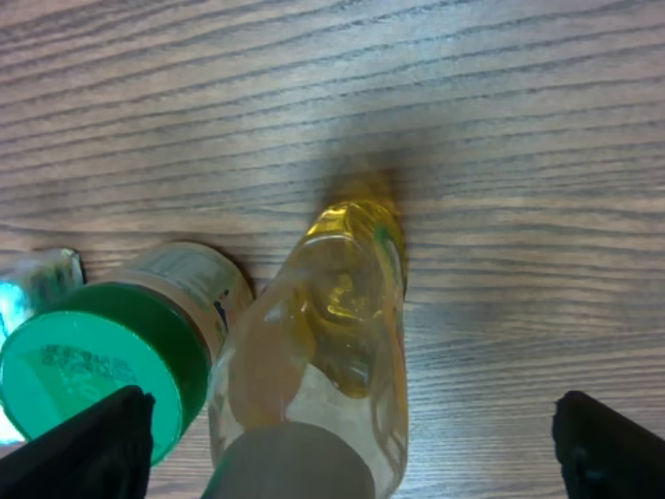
The side offset from the fingertips to the green-lidded jar @ column 90, row 374 works out to 9.1 centimeters left.
The side offset from the fingertips to the yellow bottle @ column 327, row 333 works out to 0.8 centimeters left.
In the gripper's forward direction, the gap from the tips to the yellow bottle @ column 327, row 333 measures 1.2 centimeters.
The green-lidded jar @ column 90, row 374 lies ahead of the gripper tips, along the gripper axis, by 4.5 centimeters.
